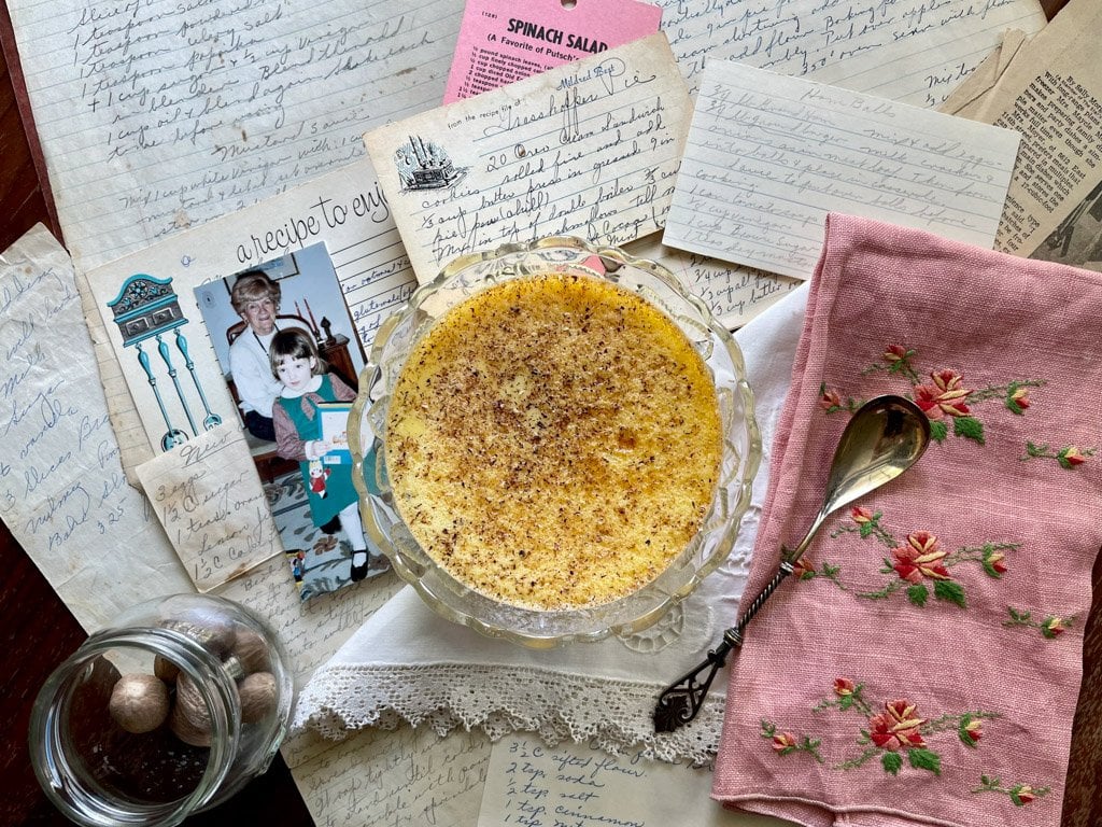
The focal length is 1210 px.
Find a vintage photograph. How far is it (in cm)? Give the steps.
Pixel: (297, 406)
Edges: (268, 264), (334, 588)
Apparent size = √((334 − 268)² + (588 − 264)²) = 331 px
Real size ≈ 13.1 cm
Depth = focal length × real size ÷ apparent size = 1210 × 13.1 ÷ 331 = 47.9 cm
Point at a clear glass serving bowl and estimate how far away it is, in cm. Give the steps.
Pixel: (484, 604)
Edges: (401, 310), (705, 575)
Apparent size = √((705 − 401)² + (575 − 310)²) = 403 px
Real size ≈ 14.7 cm
Depth = focal length × real size ÷ apparent size = 1210 × 14.7 ÷ 403 = 44.1 cm
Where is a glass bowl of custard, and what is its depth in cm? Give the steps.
Pixel: (553, 443)
Edges: (362, 379), (748, 502)
Apparent size = √((748 − 362)² + (502 − 379)²) = 405 px
Real size ≈ 14.8 cm
Depth = focal length × real size ÷ apparent size = 1210 × 14.8 ÷ 405 = 44.2 cm
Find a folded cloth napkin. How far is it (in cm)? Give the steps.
Pixel: (575, 673)
Edges: (296, 730), (764, 492)
Apparent size = √((764 − 296)² + (730 − 492)²) = 525 px
Real size ≈ 20.0 cm
Depth = focal length × real size ÷ apparent size = 1210 × 20.0 ÷ 525 = 46.1 cm
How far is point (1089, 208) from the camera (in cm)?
47.3
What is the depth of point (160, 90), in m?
0.490
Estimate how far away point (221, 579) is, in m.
0.485
